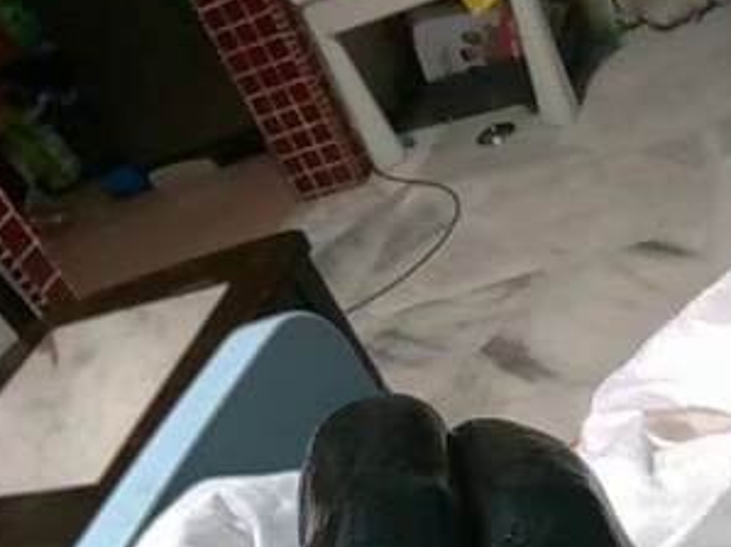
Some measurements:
> What is the distance between the camera and pixel (121, 514)? Roughly is fine.
33 centimeters
> Estimate the camera's range to pixel (272, 37). Roughly is fine.
181 centimeters
> What is the distance between the camera and pixel (57, 465)? Roughly is fine.
82 centimeters
> What's the depth of pixel (103, 474) in this frame? Roughly is fine.
76 centimeters
> How far does the camera sit from pixel (13, 514)? Roughly is fine.
78 centimeters
> Estimate depth: pixel (233, 308). Roughly is fine.
89 centimeters
